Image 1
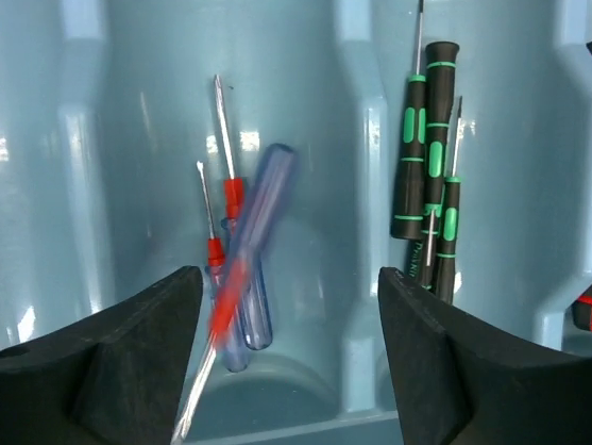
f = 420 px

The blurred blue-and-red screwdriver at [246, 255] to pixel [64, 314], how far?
108 mm
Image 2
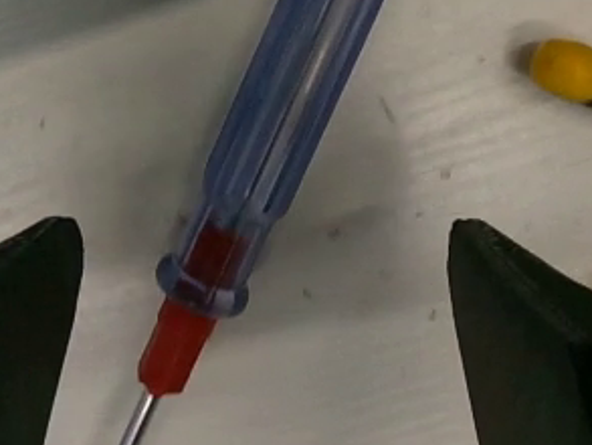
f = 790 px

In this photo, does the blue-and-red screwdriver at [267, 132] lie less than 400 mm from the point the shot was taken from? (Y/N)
Y
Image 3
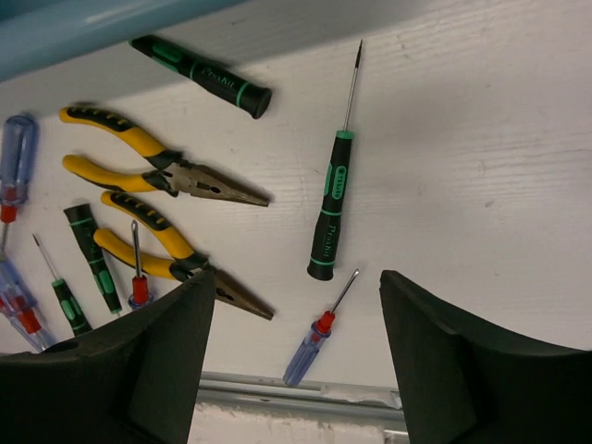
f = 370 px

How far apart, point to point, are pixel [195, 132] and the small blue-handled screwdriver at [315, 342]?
174 mm
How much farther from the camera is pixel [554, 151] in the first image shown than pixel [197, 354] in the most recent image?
95 mm
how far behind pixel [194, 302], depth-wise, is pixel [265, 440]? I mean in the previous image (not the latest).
28 mm
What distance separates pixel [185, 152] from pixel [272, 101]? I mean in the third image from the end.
55 mm
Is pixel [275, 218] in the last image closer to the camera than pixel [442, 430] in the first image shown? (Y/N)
N
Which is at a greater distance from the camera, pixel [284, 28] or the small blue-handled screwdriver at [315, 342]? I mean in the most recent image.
The small blue-handled screwdriver at [315, 342]
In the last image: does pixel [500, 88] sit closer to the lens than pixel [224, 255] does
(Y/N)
Y
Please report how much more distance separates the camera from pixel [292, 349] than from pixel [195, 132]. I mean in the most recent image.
50 mm
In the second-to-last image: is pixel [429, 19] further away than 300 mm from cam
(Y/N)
N
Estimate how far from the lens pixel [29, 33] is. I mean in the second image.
157 mm
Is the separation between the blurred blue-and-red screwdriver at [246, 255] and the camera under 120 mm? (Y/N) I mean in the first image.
N
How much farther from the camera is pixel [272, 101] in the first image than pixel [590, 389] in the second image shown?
147 mm
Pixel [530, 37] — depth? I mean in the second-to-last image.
164 mm
